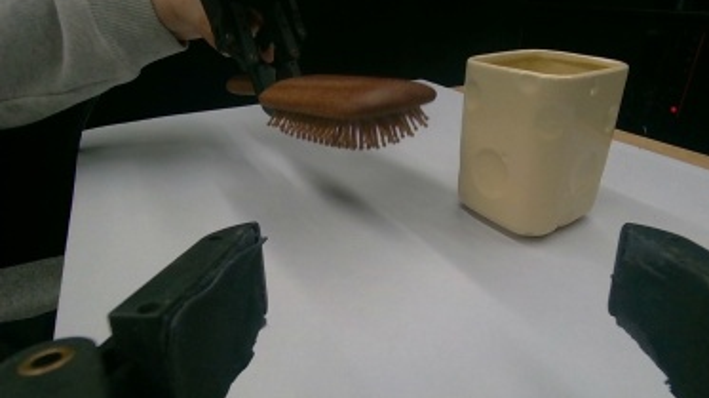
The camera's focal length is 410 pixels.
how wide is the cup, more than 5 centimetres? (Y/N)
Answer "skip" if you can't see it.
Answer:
Y.
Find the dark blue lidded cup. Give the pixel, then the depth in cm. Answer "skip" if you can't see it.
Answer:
skip
